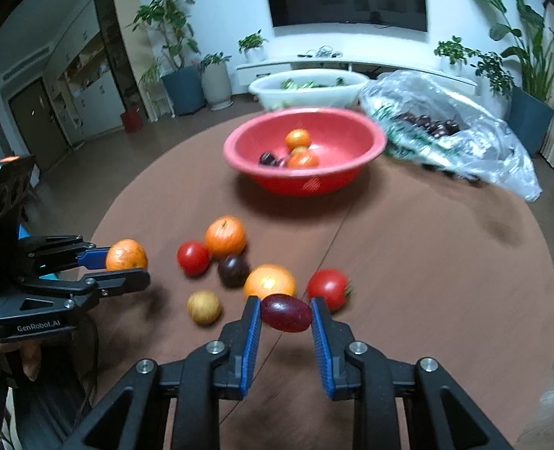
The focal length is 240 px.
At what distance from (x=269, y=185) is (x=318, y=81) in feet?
1.263

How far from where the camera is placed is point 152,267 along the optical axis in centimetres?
23.3

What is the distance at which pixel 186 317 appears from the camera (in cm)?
18.6

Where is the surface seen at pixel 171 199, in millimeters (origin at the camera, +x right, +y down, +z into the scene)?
(-154, -40, 321)

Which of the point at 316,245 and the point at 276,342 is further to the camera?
the point at 316,245

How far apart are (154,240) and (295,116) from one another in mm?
270

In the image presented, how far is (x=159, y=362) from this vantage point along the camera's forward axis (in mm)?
158

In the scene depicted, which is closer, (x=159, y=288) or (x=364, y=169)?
(x=159, y=288)

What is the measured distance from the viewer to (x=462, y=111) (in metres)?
0.272

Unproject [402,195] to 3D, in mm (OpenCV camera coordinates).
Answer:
(149, -38, 255)

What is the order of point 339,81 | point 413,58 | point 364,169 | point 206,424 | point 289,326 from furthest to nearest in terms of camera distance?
point 413,58 > point 339,81 > point 364,169 > point 289,326 > point 206,424

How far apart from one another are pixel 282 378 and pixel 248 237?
0.142 meters

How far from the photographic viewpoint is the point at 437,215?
8.86 inches

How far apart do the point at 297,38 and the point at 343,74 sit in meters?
1.860

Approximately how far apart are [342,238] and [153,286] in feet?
0.647

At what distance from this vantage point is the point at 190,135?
1.853 metres

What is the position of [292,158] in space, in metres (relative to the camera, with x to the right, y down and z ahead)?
(0.019, -0.082, 0.283)

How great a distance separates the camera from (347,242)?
0.219 m

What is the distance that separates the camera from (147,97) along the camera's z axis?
2334mm

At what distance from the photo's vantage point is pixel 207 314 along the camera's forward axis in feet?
0.555

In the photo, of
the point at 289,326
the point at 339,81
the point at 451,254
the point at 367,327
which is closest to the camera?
the point at 289,326

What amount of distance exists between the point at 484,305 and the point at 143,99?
3.337 metres
